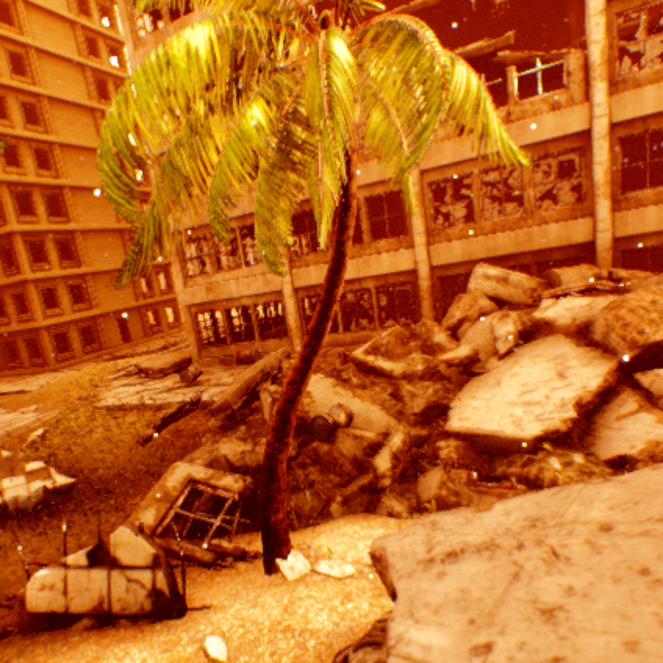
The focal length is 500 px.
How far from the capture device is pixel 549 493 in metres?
4.16

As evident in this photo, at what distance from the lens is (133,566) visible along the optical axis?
216 inches

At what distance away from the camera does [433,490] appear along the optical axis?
854 cm

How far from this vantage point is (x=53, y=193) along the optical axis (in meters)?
34.0

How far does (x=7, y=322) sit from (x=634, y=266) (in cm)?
3627

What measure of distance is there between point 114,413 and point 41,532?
688 centimetres

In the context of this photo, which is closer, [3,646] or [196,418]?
[3,646]

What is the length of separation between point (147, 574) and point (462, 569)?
3.78m

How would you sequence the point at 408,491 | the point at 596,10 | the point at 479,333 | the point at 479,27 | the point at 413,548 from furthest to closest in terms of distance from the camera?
the point at 479,27, the point at 596,10, the point at 479,333, the point at 408,491, the point at 413,548

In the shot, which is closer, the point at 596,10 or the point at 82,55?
the point at 596,10

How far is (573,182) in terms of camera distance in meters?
22.4

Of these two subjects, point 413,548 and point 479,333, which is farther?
point 479,333

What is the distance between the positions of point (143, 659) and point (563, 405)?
7.90 meters

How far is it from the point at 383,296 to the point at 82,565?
21.7 m

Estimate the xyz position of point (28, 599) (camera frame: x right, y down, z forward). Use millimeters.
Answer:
(-3702, 3286, 5425)

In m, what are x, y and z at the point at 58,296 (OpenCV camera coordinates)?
(-19.07, -2.40, 33.21)

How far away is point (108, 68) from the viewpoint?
4028 centimetres

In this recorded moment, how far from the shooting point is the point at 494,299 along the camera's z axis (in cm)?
1514

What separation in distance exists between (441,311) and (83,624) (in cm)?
1453

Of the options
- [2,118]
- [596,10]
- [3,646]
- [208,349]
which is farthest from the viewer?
[2,118]

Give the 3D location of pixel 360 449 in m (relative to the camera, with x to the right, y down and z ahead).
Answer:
(0.53, 2.36, 9.80)

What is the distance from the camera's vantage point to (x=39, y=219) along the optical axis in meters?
32.6

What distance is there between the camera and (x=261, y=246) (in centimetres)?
791
